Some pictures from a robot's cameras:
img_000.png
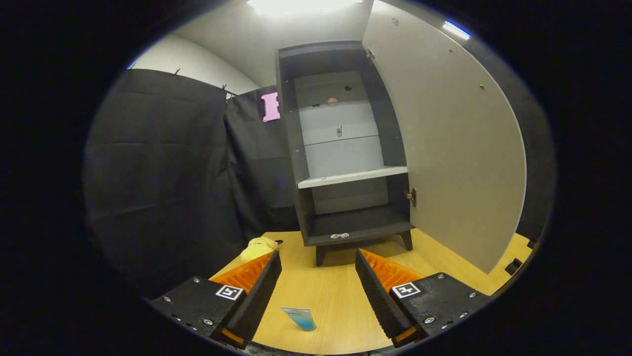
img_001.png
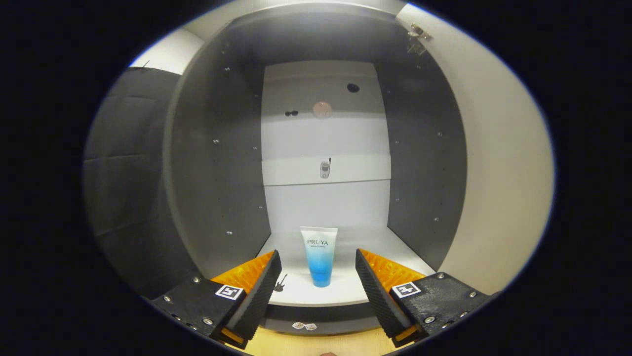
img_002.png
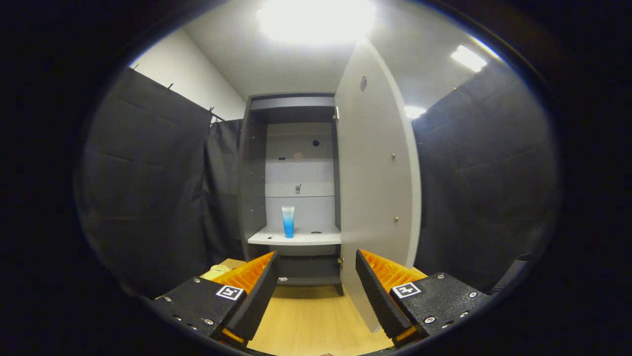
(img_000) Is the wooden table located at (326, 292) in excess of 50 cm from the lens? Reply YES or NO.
NO.
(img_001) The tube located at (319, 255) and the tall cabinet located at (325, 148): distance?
Somewhere around 29.8 cm.
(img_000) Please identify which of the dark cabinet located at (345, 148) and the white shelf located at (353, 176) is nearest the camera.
The white shelf, by the look of it.
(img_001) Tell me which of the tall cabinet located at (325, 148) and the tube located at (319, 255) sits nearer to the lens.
The tube.
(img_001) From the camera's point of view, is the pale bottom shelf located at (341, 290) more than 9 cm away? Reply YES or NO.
YES.
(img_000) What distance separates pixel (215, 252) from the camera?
74.8 cm or so.
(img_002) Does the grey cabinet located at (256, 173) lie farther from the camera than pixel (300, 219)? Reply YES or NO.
NO.
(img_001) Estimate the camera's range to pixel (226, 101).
Depth: 20.7 cm.
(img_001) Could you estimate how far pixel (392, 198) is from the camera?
40.6 cm or so.
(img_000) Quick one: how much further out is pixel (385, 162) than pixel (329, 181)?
Pixel (385, 162) is farther by 21.4 cm.
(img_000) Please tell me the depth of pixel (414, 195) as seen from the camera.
Looks like 39.0 cm.
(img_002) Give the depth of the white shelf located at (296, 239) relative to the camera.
I'd say 54.1 cm.
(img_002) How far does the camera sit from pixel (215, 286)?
6.1 cm, roughly.
